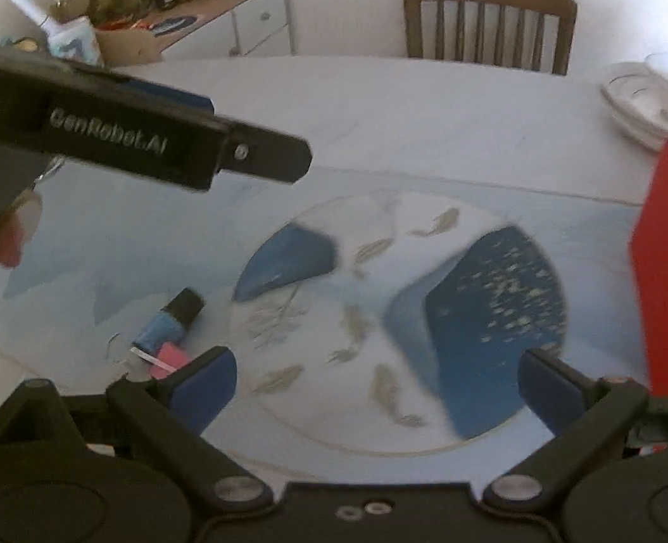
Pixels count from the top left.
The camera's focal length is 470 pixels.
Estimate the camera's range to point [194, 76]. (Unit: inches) 26.2 in
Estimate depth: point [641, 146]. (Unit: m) 0.419 m
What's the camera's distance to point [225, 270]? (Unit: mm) 368 mm
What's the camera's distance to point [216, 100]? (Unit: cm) 58.8 cm
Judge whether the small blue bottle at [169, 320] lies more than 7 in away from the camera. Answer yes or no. yes
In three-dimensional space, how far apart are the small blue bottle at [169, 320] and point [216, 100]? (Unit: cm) 38.7 cm
